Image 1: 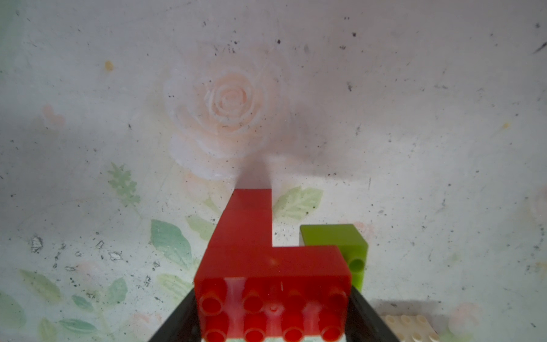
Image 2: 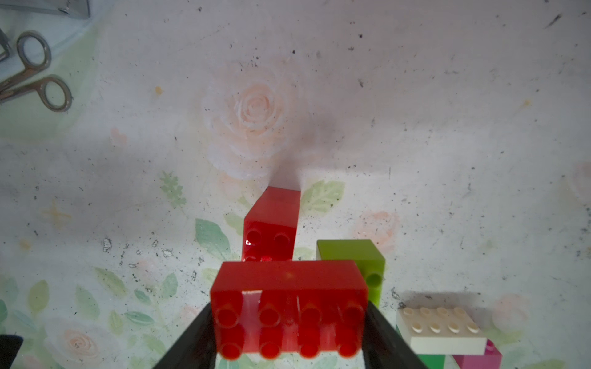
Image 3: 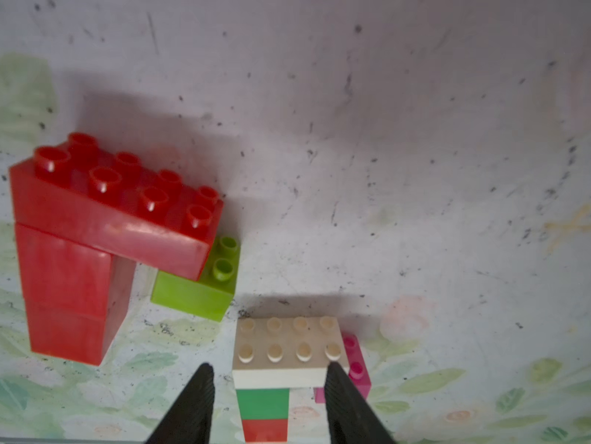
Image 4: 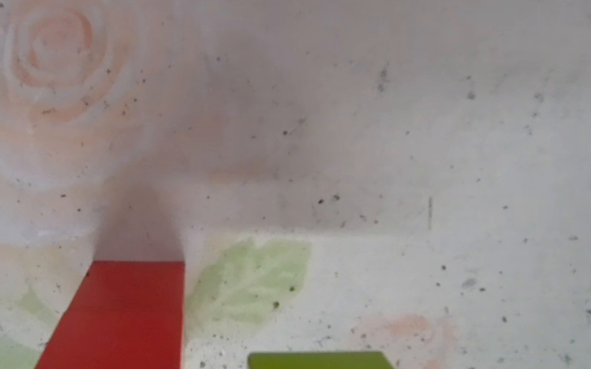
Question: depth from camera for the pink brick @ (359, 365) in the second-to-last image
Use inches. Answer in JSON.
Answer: {"result_in": 5.9}

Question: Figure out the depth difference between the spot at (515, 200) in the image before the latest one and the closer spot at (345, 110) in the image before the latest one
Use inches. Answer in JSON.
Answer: {"result_in": 1.1}

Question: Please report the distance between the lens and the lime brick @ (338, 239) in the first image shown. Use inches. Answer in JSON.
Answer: {"result_in": 4.3}

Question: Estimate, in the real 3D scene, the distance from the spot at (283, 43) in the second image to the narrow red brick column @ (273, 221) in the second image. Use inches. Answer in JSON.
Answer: {"result_in": 5.2}

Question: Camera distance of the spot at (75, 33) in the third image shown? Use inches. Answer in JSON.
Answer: {"result_in": 3.0}

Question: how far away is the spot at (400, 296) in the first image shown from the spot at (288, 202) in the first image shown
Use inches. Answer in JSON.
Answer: {"result_in": 6.0}

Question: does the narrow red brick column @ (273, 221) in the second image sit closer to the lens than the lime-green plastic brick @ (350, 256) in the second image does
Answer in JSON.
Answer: {"result": false}

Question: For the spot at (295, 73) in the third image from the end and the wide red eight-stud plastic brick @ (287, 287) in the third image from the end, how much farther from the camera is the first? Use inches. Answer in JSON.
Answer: {"result_in": 3.3}

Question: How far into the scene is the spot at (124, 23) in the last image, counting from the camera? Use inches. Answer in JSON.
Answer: {"result_in": 5.9}

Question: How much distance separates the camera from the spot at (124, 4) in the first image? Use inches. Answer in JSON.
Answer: {"result_in": 5.4}

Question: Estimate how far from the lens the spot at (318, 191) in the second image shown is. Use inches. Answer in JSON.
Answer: {"result_in": 7.6}

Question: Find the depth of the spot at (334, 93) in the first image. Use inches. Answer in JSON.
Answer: {"result_in": 6.0}

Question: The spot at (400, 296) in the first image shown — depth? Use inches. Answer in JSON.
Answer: {"result_in": 8.0}

